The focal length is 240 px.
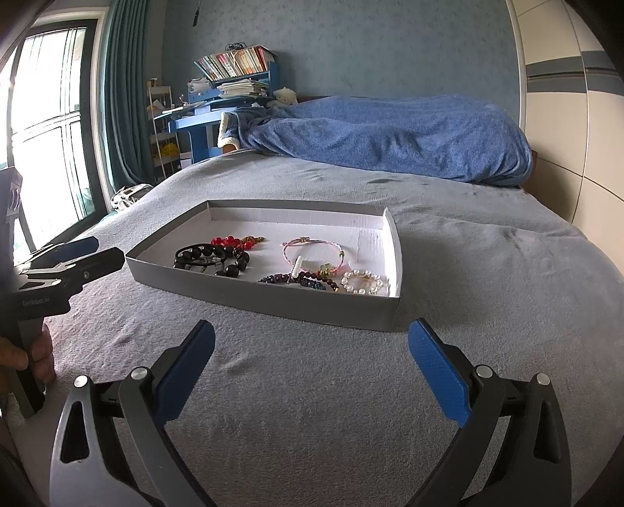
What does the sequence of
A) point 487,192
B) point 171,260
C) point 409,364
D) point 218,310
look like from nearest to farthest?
point 409,364, point 218,310, point 171,260, point 487,192

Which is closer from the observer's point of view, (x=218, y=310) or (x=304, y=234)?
(x=218, y=310)

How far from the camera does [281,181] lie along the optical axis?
0.603m

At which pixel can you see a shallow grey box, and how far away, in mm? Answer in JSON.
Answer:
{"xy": [269, 301], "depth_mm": 190}

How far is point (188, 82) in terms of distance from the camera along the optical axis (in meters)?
1.441

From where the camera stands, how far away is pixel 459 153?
2.392 ft

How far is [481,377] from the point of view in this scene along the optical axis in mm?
58

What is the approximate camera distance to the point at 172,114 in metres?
1.289

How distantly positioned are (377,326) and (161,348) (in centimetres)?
17.9

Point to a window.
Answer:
(46, 136)

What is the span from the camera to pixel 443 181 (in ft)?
2.280

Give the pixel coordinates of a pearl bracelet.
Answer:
[362, 281]

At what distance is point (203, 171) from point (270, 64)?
125.0 centimetres

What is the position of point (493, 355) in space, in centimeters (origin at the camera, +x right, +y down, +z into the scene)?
(15.1, 8.3, 14.4)

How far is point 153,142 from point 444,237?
232.0 cm

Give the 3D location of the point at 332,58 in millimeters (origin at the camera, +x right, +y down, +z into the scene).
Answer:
(154, -1404, 1312)

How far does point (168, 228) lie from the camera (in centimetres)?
29.8

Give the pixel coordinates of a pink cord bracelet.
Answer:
(312, 250)

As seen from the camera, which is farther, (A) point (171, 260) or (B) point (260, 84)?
(B) point (260, 84)

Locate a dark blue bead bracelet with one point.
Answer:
(300, 281)

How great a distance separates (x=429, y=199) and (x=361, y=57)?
1476 mm

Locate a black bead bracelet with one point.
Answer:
(212, 259)

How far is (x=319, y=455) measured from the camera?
0.326 feet
